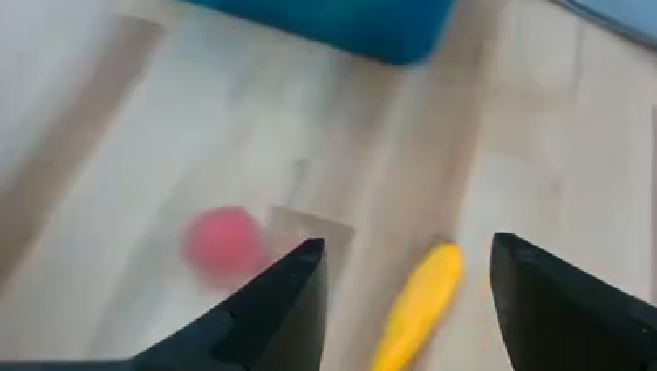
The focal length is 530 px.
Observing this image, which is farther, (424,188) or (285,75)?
(285,75)

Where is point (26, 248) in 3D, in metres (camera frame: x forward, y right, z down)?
(0.232, -0.129, 0.027)

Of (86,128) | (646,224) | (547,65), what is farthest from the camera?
(547,65)

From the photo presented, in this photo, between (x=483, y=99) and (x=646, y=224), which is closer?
(x=646, y=224)

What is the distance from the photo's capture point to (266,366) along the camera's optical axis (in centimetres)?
6.4

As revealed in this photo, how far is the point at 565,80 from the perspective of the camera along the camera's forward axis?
0.276 meters

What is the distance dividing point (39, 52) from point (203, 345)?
0.895 feet

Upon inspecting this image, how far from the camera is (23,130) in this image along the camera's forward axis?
0.259m

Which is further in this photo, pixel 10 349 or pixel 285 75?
pixel 285 75

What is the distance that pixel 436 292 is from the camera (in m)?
0.209

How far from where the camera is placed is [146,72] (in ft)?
0.905

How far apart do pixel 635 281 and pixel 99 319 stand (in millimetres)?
228

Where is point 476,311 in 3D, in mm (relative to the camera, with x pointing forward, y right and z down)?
(219, 63, 53)

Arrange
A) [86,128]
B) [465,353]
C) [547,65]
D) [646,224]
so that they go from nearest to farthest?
[465,353] → [646,224] → [86,128] → [547,65]

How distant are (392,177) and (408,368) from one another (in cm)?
8.6

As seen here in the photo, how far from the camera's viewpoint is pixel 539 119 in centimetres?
26.4

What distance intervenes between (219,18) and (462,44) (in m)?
0.137

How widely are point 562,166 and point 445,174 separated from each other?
2.32 inches

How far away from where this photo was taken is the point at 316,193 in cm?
24.4

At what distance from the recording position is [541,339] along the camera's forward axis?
8.1cm

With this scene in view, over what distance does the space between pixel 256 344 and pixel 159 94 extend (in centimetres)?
22.9

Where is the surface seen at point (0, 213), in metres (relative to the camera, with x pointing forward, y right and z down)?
(0.239, -0.145, 0.012)

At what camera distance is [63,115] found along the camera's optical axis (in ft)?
0.863
